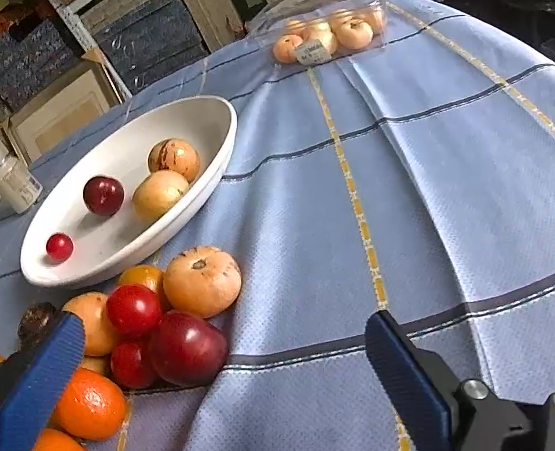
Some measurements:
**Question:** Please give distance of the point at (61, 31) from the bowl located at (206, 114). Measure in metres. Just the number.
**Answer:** 1.361

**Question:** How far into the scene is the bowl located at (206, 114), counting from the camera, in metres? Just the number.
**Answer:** 0.348

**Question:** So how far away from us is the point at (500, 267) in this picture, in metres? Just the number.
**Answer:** 0.152

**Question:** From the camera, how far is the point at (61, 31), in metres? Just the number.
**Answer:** 1.149

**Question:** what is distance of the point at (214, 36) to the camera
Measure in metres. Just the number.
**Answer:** 1.236

